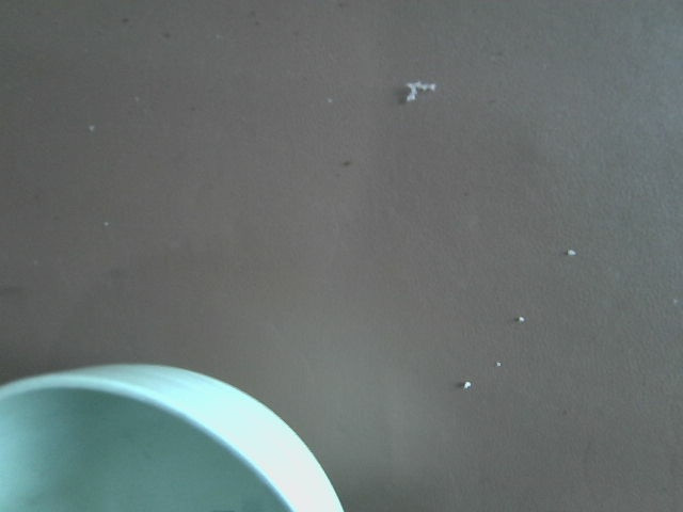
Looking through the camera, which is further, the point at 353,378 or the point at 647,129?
the point at 353,378

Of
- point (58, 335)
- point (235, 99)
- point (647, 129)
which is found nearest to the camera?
point (647, 129)

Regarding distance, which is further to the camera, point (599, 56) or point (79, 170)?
point (79, 170)

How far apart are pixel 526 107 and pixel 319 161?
0.064 m

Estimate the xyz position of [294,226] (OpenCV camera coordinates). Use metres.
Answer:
(-0.016, -0.009, 0.163)

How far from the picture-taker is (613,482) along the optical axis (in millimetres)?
150

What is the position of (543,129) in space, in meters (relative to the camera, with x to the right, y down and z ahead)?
(0.059, -0.036, 0.144)

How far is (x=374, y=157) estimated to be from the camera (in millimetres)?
155

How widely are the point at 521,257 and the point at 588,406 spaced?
0.164 ft

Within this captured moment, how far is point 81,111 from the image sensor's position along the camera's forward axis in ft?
0.576

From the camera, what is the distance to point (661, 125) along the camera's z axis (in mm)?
137

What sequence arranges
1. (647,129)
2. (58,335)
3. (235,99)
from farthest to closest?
(58,335)
(235,99)
(647,129)

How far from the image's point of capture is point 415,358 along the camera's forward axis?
159 millimetres

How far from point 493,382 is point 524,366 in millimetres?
11

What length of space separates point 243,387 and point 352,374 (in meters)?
0.040

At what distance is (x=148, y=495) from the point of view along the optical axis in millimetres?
177

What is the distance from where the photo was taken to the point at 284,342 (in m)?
0.169

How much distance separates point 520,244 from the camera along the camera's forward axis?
0.488ft

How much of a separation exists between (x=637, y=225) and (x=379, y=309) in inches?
3.13

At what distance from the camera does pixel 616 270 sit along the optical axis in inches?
5.66

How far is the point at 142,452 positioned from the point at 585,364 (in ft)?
0.494

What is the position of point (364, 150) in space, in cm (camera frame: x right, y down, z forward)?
(0.7, -3.3, 15.6)

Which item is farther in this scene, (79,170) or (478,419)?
(79,170)
